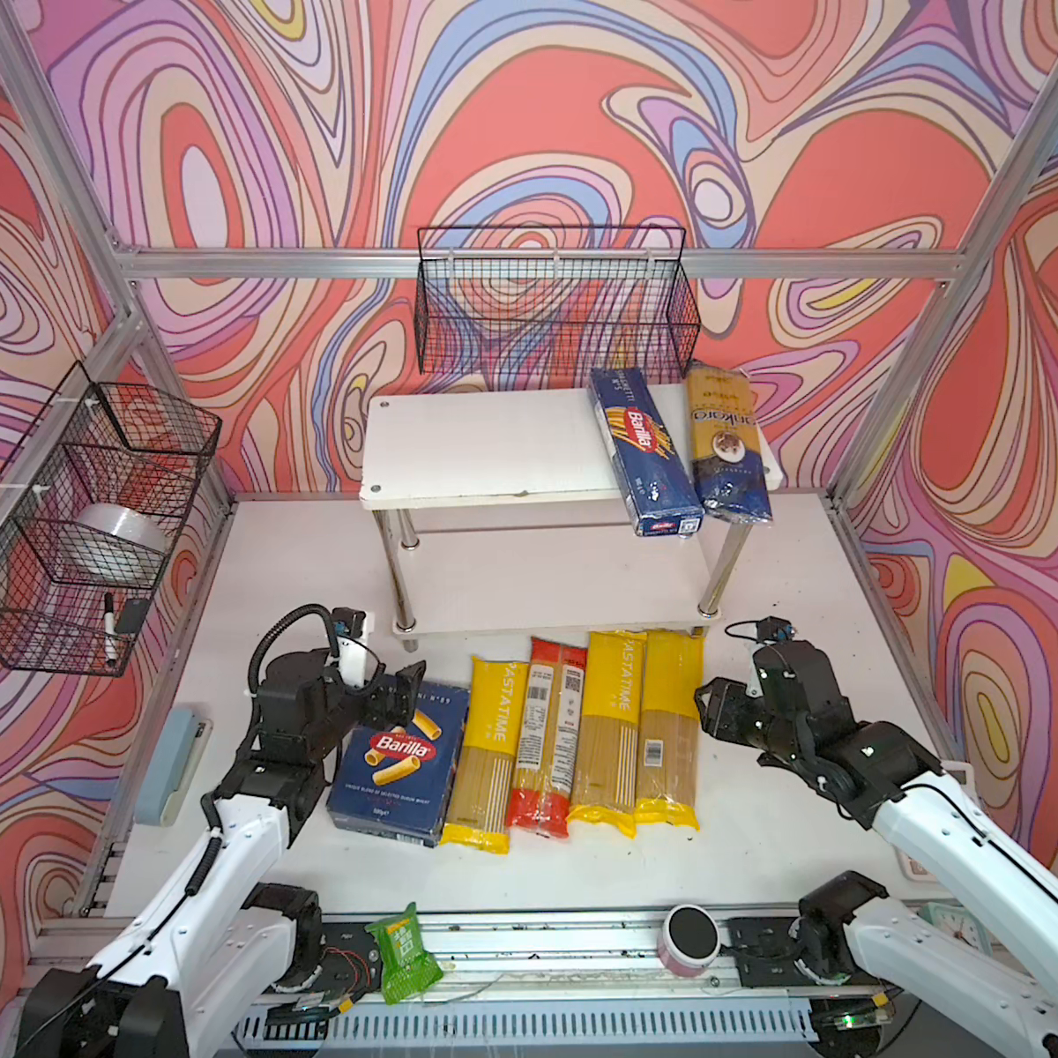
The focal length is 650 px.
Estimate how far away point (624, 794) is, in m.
0.849
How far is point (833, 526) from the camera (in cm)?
121.8
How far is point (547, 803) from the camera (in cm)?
82.5
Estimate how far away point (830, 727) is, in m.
0.603
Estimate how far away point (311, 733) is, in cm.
67.5
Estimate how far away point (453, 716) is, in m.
0.887
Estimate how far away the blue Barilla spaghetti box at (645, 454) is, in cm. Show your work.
Real span ≈ 8.3 cm
Edge pixels: (612, 463), (678, 444)
Span in pixels = sqrt((678 - 612)^2 + (463 - 444)^2) = 69 px
Distance = focal length * real span / span in pixels = 650 * 8.3 / 69 = 78.2 cm
